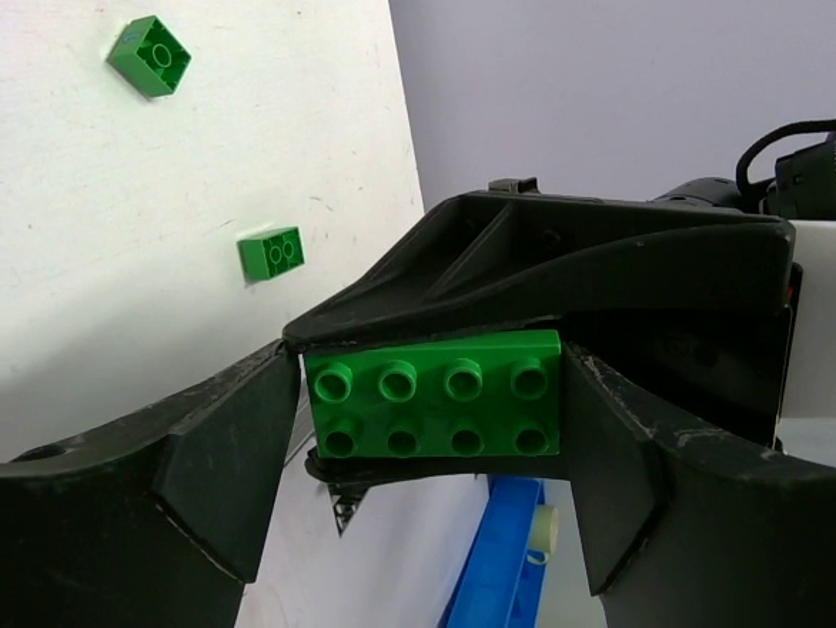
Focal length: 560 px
**Question:** What's the lateral misalignment of the green brick at (477, 396) relative to the jaws? No need to be exact. Write numbers in words.
**Answer:** Thirteen millimetres right

**Question:** Could you tell me how far to the left or right the green lego at (147, 56) is from the fingers? No need to be exact. Write numbers in words.
**Answer:** One hundred seventy millimetres left

**Question:** So how far away from us is the green lego at (147, 56) in this picture? No need to be exact. Write numbers in words.
**Answer:** Three hundred twenty-three millimetres

